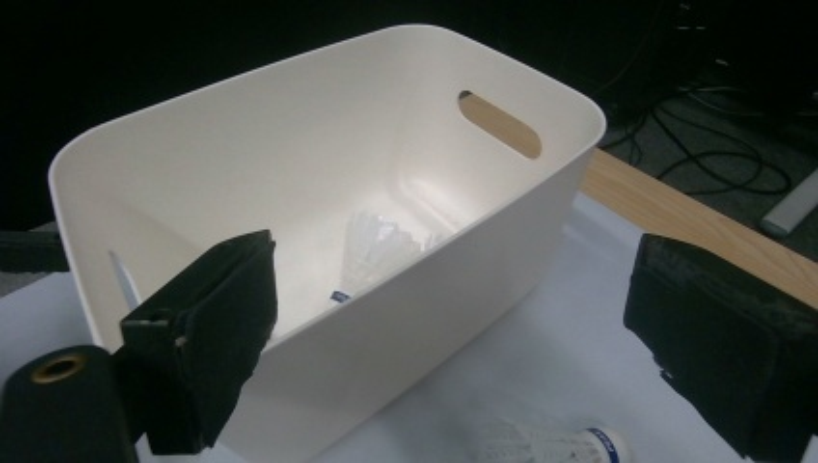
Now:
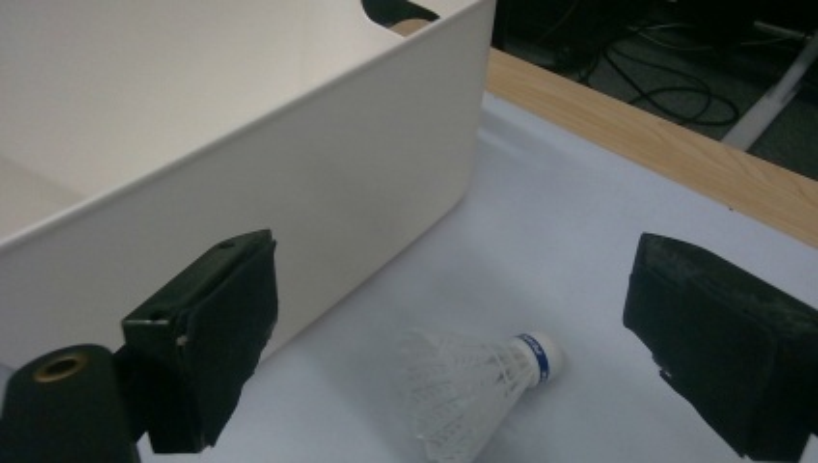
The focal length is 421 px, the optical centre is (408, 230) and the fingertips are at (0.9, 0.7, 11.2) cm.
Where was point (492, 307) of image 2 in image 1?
[563, 394]
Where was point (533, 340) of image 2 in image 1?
[605, 436]
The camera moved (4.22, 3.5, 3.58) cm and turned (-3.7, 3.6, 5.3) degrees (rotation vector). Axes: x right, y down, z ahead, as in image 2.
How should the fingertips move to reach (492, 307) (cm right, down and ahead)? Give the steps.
Match in image 1: (563, 394)
Lens distortion: small
Corrected for the turn = (563, 394) rotated by (3.7, -3.6, -5.3) degrees = (543, 347)
Disparity in x = 543 - 492 = 51 px
Pixels from centre = 543 - 408 = 135 px
Depth = (focal length · move right - pixels from centre · move ahead) / disparity = (421 · 4.22 - 135 · 3.58) / 51 = (1776.62 - 483.3) / 51 = 1293.32 / 51 = 25.4 cm
Right of the camera = (x - centre x) · depth / focal length = (492 - 408) · 25.4 / 421 = 5.1 cm
Down from the camera = (y - centre y) · depth / focal length = (307 - 230) · 25.4 / 421 = 4.6 cm
Offset = (right, down, depth) - fingertips = (5.1, 4.6, 25.4) - (0.9, 0.7, 11.2) = (4.2, 3.9, 14.2) cm
Between the fingers? no
